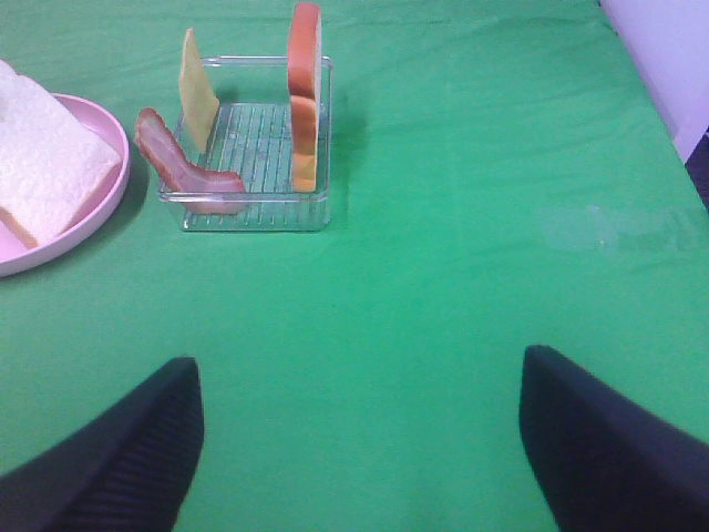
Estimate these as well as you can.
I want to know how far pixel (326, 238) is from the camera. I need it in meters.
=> 0.458m
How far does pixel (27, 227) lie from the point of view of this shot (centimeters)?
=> 43.2cm
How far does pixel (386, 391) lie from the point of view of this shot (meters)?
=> 0.374m
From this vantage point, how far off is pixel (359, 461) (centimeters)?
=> 34.5cm
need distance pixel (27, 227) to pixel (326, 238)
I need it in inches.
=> 9.1in
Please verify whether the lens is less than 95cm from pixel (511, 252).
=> yes
